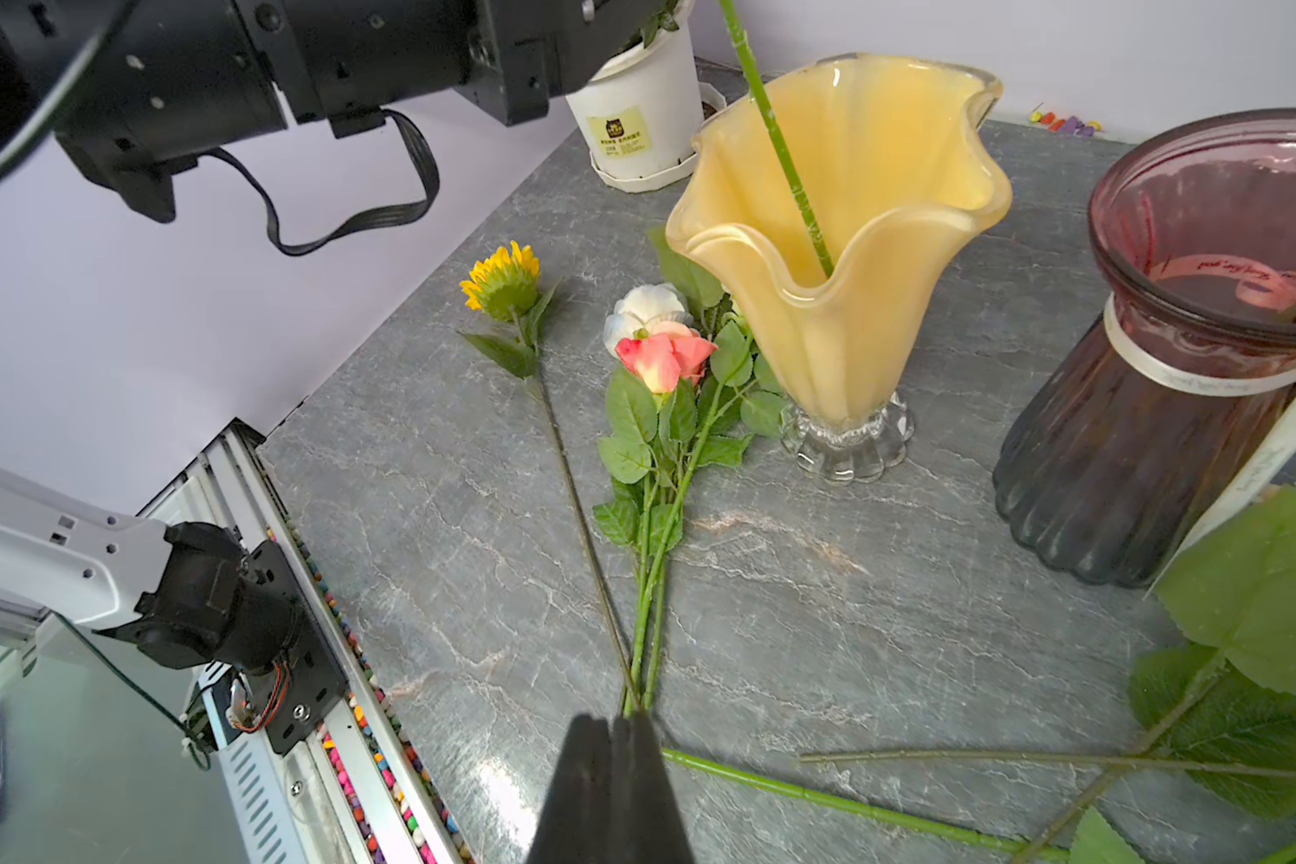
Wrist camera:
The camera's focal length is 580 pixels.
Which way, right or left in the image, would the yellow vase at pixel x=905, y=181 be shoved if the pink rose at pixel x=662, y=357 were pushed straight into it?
right
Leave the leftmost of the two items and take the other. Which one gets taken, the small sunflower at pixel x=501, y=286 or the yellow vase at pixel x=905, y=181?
the yellow vase
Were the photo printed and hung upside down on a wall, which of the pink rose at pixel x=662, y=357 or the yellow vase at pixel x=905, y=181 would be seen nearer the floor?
the yellow vase
